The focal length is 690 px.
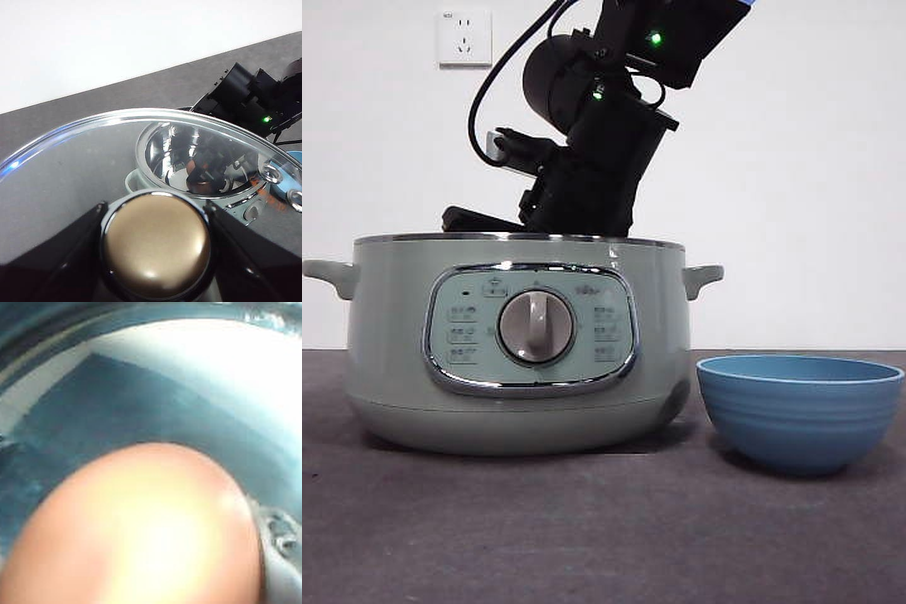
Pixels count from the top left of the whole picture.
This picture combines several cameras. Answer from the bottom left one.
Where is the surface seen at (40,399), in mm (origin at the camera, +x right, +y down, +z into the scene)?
(-27, -13, 166)

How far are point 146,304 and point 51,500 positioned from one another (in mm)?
63

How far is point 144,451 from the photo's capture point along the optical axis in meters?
0.120

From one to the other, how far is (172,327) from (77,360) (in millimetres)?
24

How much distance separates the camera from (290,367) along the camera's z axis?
15.9 centimetres

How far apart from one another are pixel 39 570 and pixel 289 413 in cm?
7.8

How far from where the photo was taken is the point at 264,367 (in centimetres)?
16.1

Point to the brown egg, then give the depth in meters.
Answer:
[125,574], 0.102 meters

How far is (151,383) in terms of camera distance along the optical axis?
0.541ft

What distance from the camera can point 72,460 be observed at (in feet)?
0.538

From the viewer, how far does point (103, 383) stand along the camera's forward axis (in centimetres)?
16.6

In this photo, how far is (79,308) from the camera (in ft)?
0.523

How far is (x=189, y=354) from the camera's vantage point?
16.3 cm

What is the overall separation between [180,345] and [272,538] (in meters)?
0.058

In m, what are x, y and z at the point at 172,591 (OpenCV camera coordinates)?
(0.003, 0.020, 0.102)
